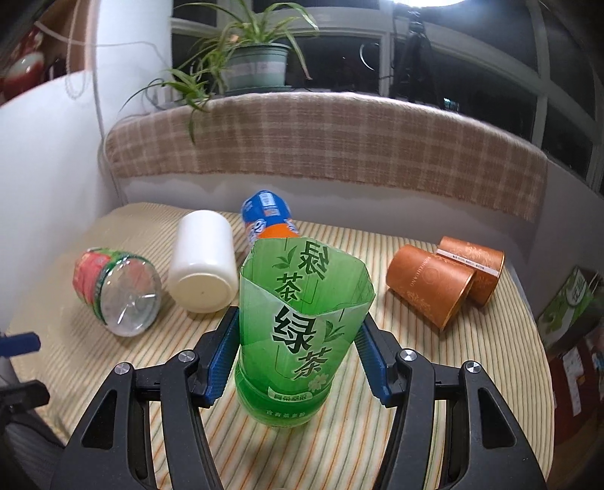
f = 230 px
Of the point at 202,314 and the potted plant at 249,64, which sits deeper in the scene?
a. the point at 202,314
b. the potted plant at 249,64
b. the potted plant at 249,64
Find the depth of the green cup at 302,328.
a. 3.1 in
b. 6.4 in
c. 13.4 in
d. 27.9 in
a. 3.1 in
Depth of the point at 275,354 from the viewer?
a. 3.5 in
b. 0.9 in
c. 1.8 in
a. 3.5 in
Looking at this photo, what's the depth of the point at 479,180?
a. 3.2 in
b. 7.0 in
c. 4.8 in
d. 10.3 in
d. 10.3 in
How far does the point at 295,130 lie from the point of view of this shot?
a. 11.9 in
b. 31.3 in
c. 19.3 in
a. 11.9 in
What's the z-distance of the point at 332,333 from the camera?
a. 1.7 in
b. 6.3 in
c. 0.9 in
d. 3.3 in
d. 3.3 in
